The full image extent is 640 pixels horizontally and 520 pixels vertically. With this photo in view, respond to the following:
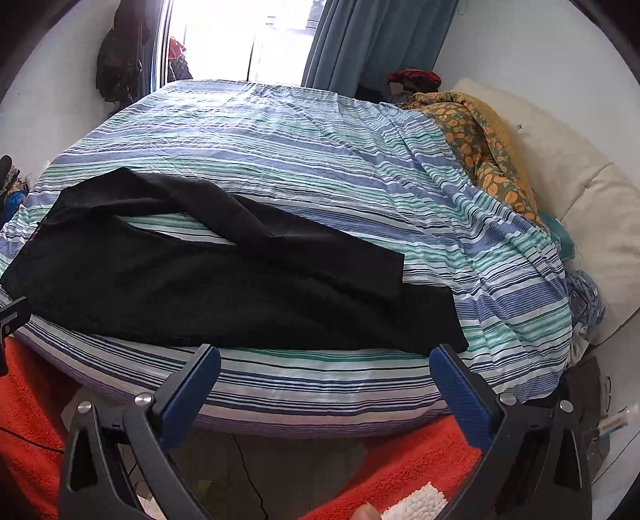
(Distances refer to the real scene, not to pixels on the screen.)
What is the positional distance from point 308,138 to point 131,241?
2.224ft

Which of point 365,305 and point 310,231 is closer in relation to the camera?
point 365,305

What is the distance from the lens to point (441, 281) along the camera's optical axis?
0.429 metres

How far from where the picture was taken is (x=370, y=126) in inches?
39.53

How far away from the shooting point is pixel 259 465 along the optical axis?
0.540m

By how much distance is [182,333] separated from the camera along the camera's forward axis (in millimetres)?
266

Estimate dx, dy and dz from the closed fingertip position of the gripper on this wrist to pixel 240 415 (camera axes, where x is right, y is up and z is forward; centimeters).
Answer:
(-9.7, -12.6, 11.1)

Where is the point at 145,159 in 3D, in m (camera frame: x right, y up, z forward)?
(-0.496, 0.321, 0.493)

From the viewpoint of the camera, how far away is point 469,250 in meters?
0.547

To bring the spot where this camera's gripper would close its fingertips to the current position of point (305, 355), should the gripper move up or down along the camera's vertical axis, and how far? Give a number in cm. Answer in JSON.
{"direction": "down", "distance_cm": 6.4}

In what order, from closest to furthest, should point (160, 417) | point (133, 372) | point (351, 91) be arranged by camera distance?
1. point (160, 417)
2. point (133, 372)
3. point (351, 91)

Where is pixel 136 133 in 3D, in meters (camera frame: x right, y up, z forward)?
(-0.690, 0.522, 0.590)

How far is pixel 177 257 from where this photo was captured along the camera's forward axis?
0.336 metres

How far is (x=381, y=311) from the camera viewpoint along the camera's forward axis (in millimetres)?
352

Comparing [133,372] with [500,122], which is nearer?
[133,372]

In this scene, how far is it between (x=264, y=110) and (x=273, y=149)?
17.08 inches

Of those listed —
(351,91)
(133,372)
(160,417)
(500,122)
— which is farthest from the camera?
(351,91)

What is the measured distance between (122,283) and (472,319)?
590 millimetres

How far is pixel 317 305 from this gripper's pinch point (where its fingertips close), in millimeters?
212

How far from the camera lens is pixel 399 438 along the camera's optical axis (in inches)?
10.92

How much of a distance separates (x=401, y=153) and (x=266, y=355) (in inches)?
34.31

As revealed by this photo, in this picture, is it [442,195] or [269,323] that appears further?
[442,195]

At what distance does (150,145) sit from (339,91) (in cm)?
191.3

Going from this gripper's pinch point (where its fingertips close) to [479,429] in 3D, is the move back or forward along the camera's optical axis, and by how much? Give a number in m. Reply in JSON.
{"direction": "back", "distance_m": 0.067}

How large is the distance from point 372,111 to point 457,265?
3.718 ft

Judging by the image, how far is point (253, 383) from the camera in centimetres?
26.0

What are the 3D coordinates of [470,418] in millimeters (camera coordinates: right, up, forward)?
(57, -56, 71)
